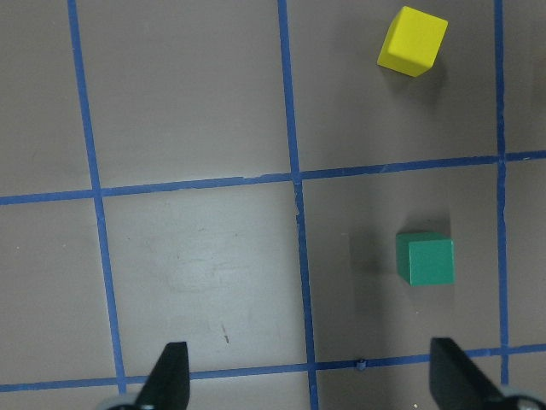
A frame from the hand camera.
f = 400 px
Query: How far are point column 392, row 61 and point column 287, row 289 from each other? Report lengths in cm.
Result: 28.6 cm
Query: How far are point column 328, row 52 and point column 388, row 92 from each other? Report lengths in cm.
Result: 8.1 cm
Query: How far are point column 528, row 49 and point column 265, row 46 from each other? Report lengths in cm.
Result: 29.2 cm
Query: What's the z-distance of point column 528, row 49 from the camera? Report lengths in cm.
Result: 44.0 cm
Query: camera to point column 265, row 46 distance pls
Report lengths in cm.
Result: 44.3 cm
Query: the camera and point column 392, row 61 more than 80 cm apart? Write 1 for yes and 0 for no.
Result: 0
